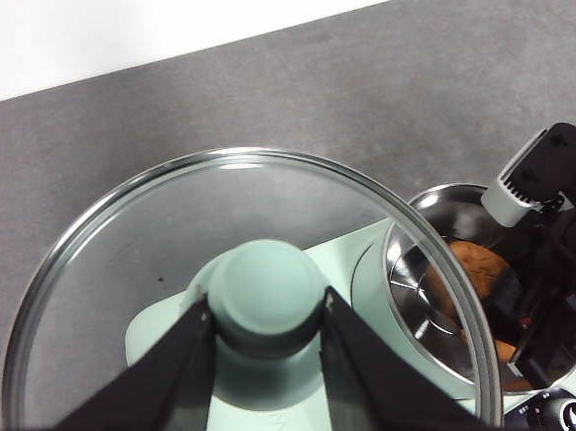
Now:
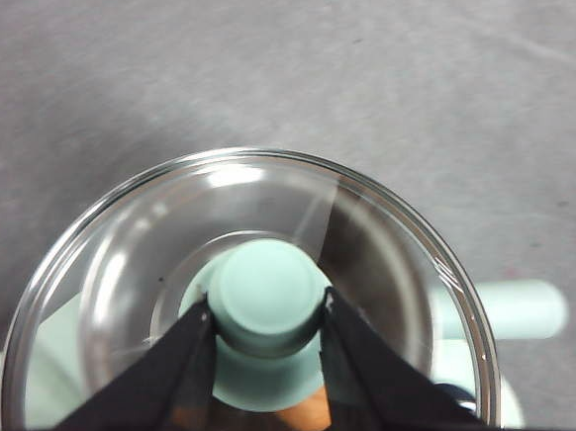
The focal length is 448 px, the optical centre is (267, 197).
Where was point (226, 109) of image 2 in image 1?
[430, 157]
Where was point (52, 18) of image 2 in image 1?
[324, 60]
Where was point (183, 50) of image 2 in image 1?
[408, 108]
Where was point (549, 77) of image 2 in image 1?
out of view
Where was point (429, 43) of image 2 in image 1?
out of view
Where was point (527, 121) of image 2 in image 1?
out of view
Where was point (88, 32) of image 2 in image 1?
[346, 76]
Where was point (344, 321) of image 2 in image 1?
on the gripper
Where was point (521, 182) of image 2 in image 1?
out of view
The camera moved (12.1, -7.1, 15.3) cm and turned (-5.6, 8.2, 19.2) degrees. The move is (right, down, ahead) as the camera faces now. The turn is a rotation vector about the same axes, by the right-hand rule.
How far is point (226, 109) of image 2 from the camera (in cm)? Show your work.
In image 1: (430, 157)
Lens distortion: small
With the camera's turn undone = (430, 157) rotated by (5.6, -8.2, -19.2) degrees = (335, 75)
Shift in x = 335 - 226 = 109 px
Pixels from centre = 335 - 267 = 68 px
Depth = (focal length · move right - pixels from centre · move ahead) / shift = (448 · 12.1 - 68 · 15.3) / 109 = (5420.8 - 1040.4) / 109 = 4380.4 / 109 = 40.2 cm
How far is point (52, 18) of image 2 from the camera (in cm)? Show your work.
In image 1: (324, 60)
Lens distortion: small
With the camera's turn undone = (324, 60) rotated by (5.6, -8.2, -19.2) degrees = (204, 10)
Shift in x = 204 - 52 = 152 px
Pixels from centre = 204 - 267 = -63 px
Depth = (focal length · move right - pixels from centre · move ahead) / shift = (448 · 12.1 - (-63) · 15.3) / 152 = (5420.8 - (-963.9)) / 152 = 6384.7 / 152 = 42.0 cm
